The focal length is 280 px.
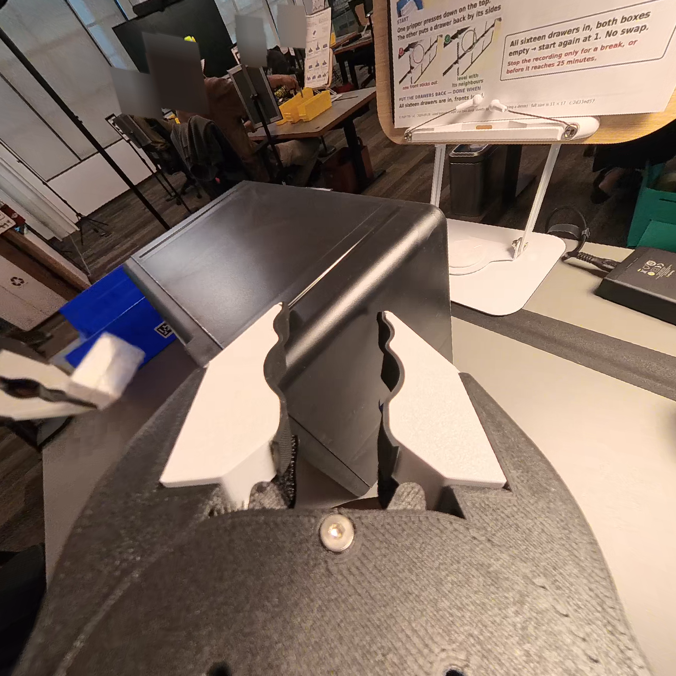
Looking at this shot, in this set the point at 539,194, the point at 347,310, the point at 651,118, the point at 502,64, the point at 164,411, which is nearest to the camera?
the point at 164,411

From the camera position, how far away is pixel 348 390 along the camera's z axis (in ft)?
0.561

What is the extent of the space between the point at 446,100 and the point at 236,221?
304mm

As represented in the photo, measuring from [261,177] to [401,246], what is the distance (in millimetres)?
2395

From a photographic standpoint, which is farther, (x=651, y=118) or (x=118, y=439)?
(x=118, y=439)

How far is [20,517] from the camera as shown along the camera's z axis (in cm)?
155.9

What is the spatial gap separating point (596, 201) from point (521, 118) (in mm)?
1842

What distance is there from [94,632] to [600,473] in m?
0.327

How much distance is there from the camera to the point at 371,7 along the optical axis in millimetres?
3060

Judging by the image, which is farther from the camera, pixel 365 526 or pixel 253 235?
pixel 253 235

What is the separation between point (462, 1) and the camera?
0.930 feet

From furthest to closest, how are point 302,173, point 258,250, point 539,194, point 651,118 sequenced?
point 302,173 > point 539,194 > point 651,118 > point 258,250

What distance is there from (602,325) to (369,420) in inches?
11.54

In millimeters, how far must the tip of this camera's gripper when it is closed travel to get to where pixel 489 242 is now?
388

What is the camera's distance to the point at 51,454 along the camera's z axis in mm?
467

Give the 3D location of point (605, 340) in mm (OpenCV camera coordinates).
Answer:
(282, 3, 298)

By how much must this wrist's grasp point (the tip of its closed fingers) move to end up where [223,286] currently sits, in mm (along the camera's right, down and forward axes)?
(-75, -20, 37)

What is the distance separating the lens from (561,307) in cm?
33.6

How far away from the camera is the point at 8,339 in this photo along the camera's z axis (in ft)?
1.010

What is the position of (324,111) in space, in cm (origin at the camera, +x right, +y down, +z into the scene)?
(-11.4, -185.3, 232.3)

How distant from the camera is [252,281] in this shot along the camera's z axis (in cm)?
18.2

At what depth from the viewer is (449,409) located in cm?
8.1

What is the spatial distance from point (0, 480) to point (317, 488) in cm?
270.5

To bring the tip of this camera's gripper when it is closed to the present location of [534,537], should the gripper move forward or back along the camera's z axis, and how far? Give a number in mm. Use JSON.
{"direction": "back", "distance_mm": 99}

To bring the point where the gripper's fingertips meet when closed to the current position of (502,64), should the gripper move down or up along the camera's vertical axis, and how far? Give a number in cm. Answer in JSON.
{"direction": "up", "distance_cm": 26.3}

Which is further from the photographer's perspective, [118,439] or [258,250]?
[118,439]

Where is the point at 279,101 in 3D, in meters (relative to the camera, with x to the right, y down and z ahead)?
(-0.477, -1.936, 2.319)
